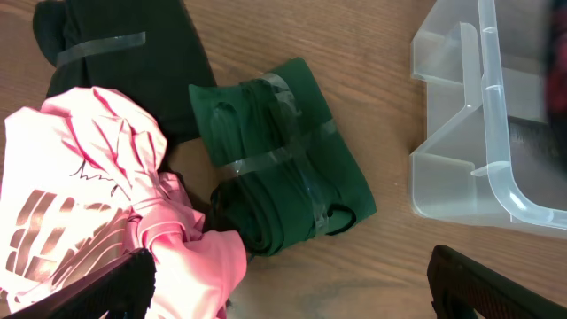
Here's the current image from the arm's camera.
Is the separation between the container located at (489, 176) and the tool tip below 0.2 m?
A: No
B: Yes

B

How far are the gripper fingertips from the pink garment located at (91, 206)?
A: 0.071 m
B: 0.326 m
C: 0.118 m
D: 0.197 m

D

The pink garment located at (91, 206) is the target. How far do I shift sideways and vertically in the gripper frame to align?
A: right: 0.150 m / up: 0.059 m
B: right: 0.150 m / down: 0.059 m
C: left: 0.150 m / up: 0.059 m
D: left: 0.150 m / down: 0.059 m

D

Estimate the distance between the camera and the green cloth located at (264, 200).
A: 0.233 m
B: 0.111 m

A

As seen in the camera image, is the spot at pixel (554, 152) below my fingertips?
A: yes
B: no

B

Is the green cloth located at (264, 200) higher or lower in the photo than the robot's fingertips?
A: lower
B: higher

B

